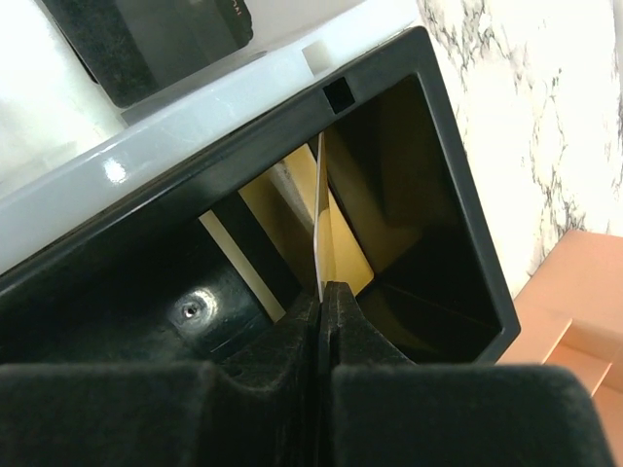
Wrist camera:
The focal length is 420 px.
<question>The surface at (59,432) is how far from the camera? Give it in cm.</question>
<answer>Roughly 3.2cm from the viewpoint.</answer>
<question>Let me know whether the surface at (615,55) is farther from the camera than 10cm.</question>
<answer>yes</answer>
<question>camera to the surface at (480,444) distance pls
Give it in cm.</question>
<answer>Around 2.9cm.</answer>
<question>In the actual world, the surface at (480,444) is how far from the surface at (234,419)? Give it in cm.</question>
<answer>Close to 2.2cm.</answer>
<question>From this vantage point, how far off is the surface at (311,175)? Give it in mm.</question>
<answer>Somewhere near 185mm.</answer>
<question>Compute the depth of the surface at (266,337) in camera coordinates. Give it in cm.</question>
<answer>I'd say 9.4cm.</answer>
